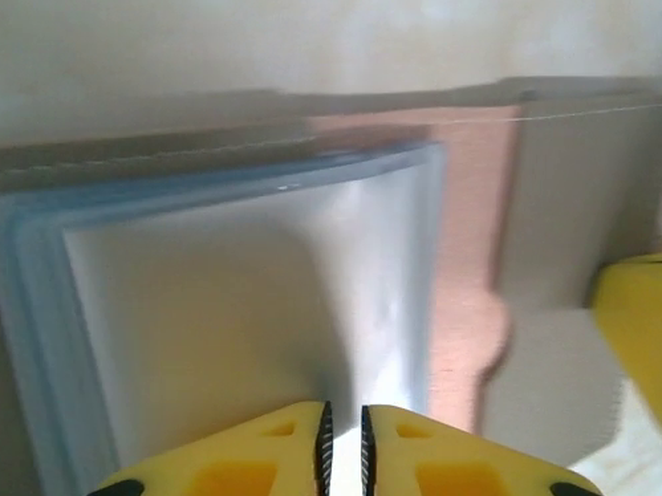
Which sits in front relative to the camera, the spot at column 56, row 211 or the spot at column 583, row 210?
The spot at column 56, row 211
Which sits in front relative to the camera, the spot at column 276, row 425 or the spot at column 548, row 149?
The spot at column 276, row 425
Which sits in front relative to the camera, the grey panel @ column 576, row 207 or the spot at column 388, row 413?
The spot at column 388, row 413
